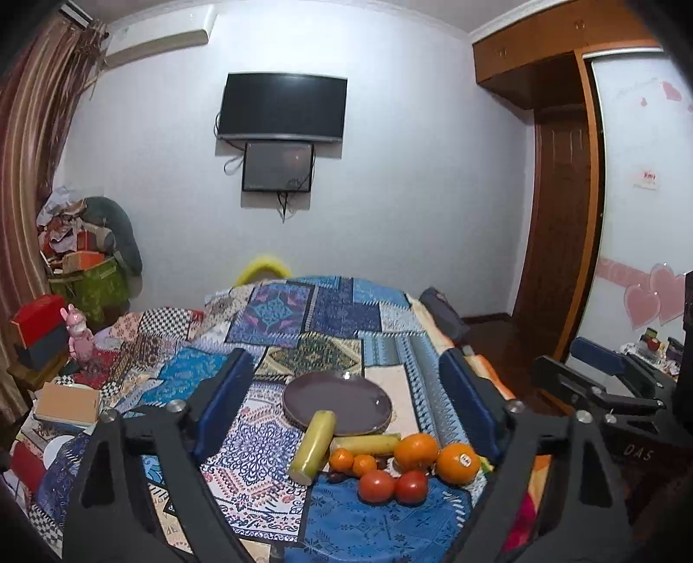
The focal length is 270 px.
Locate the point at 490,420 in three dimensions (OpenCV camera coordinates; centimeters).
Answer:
(4.9, 4.8, 7.3)

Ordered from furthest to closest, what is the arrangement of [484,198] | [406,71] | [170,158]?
[484,198]
[406,71]
[170,158]

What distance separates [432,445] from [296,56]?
1.895 metres

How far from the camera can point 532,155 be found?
174.3 cm

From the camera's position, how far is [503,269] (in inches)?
80.72

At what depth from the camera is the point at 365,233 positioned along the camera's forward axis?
165.5cm

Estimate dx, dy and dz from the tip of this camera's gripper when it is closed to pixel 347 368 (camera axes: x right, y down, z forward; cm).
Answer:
(0.0, 16.3, 43.9)

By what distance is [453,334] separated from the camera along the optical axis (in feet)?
5.363

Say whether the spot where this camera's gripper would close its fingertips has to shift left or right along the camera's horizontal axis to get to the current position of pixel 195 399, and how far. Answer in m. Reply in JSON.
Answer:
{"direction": "left", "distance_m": 0.056}

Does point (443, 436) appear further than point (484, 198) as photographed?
No

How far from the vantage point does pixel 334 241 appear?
1621mm

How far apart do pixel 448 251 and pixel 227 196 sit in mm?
1536

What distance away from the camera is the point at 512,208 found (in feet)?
6.198

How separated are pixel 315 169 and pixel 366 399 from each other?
1349 mm

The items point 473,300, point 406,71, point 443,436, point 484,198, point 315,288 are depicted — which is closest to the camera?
point 443,436

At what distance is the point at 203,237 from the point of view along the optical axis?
1412 millimetres

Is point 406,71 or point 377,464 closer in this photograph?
point 377,464

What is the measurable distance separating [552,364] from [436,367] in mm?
440

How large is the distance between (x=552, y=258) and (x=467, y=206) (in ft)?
2.772

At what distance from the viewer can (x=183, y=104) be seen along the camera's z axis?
112.5cm

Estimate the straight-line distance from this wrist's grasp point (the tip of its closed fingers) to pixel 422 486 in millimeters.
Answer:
259

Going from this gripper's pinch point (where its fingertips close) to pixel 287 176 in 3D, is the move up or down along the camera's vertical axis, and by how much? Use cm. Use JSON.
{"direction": "up", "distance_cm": 60.0}

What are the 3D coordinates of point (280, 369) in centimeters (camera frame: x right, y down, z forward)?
(-14.1, 19.0, 52.7)

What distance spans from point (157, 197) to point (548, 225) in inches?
111.49

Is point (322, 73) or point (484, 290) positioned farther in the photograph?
point (484, 290)

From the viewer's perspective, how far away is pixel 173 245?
1369 millimetres

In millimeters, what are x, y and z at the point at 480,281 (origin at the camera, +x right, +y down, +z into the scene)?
(1098, 14, 2017)
